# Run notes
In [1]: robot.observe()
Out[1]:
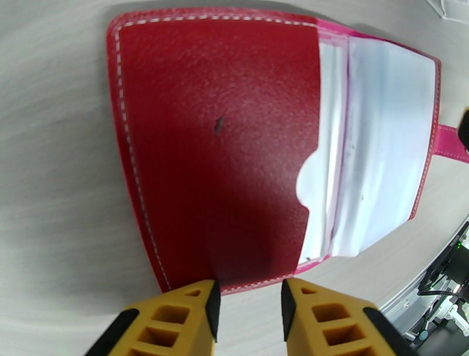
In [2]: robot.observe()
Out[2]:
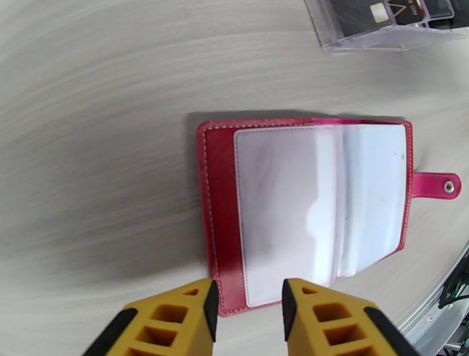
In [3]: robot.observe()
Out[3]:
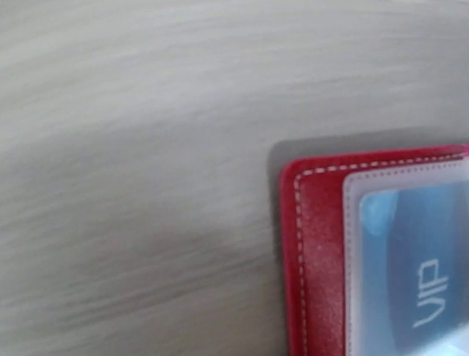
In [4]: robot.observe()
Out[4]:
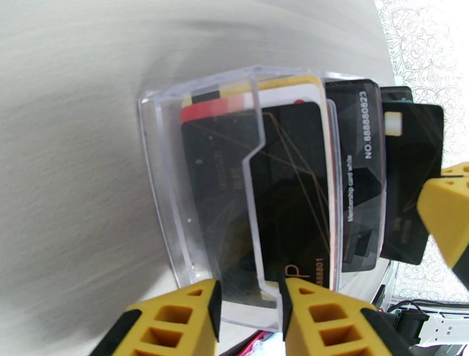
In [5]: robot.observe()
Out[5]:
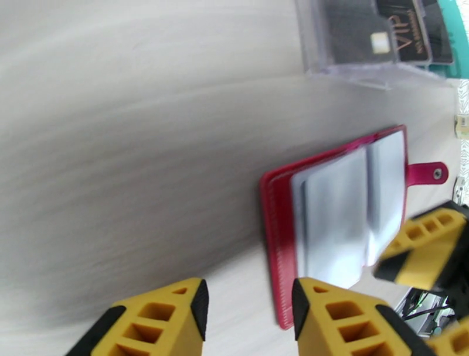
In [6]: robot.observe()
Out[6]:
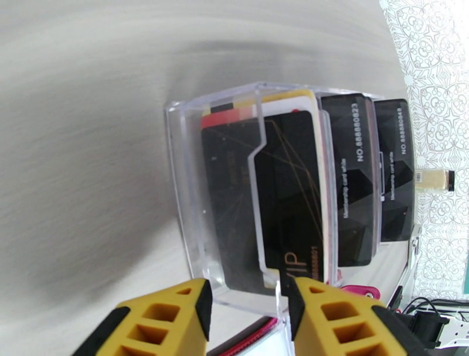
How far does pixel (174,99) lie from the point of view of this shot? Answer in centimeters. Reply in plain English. Roughly 11.4cm.
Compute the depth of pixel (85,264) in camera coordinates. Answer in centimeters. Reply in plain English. Around 8.5cm.
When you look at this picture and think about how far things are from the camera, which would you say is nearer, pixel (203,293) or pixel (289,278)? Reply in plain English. Pretty sure it's pixel (203,293).
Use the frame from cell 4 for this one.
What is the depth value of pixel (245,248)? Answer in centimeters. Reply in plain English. 8.8cm.
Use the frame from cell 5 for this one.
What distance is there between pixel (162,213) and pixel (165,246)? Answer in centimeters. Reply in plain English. Close to 1.4cm.
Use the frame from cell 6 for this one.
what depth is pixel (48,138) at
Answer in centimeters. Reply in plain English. That's 7.5cm.
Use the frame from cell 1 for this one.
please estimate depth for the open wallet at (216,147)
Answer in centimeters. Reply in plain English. I'd say 6.6cm.
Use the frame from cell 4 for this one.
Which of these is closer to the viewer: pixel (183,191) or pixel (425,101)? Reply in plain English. Pixel (183,191), I think.
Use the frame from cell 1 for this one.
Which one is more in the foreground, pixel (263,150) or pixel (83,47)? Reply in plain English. It looks like pixel (83,47) is nearer.
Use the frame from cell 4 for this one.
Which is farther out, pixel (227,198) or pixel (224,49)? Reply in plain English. Pixel (224,49) is the more distant one.
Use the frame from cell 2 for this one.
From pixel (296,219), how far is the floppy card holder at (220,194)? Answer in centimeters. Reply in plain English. Somewhere around 4.2cm.
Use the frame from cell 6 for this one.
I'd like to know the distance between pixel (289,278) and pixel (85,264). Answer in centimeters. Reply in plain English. It comes to 9.2cm.
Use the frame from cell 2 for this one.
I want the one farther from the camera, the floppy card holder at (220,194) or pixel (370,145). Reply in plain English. Pixel (370,145) lies farther out.
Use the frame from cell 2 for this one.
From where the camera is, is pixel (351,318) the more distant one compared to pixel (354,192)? No
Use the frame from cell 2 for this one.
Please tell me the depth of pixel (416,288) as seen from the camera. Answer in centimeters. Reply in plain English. Approximately 20.4cm.
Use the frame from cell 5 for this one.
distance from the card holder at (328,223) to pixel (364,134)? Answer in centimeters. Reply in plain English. Around 6.8cm.
